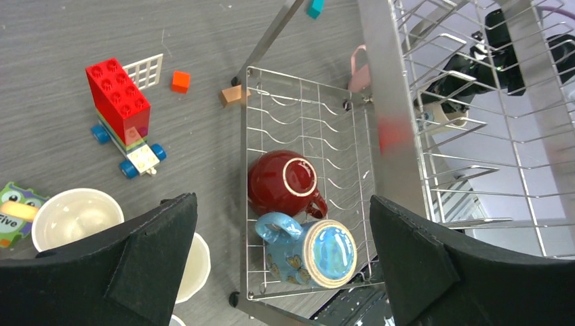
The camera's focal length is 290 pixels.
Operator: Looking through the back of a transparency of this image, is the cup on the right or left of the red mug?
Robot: right
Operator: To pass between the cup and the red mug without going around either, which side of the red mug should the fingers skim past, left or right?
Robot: left
